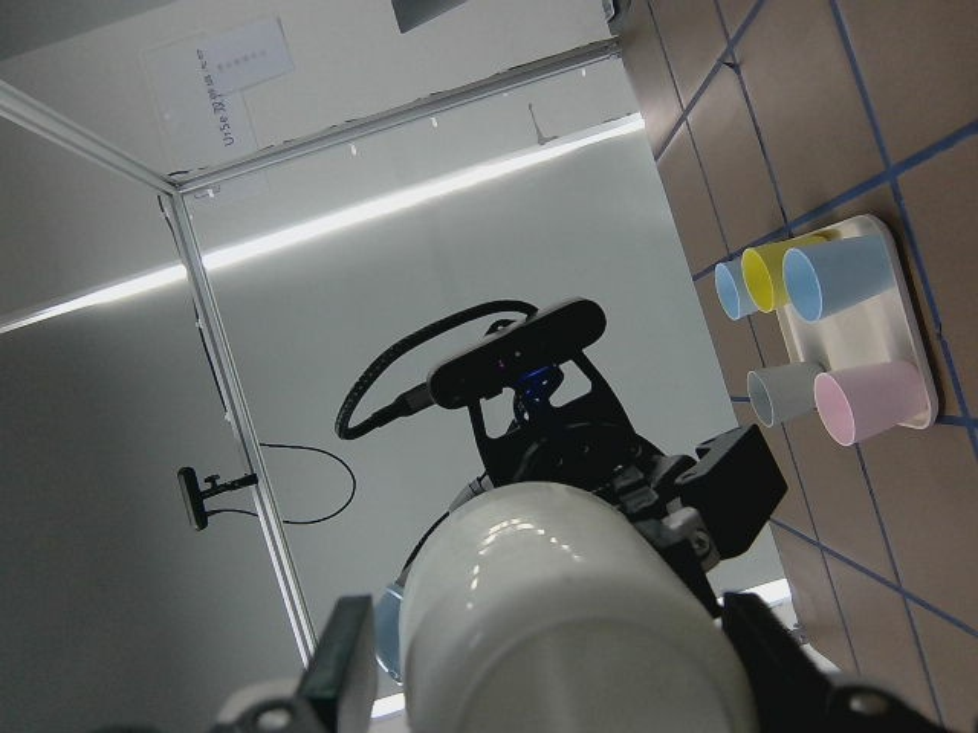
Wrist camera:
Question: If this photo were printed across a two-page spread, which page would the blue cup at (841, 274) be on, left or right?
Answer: right

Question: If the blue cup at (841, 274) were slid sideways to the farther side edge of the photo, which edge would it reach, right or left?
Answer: left

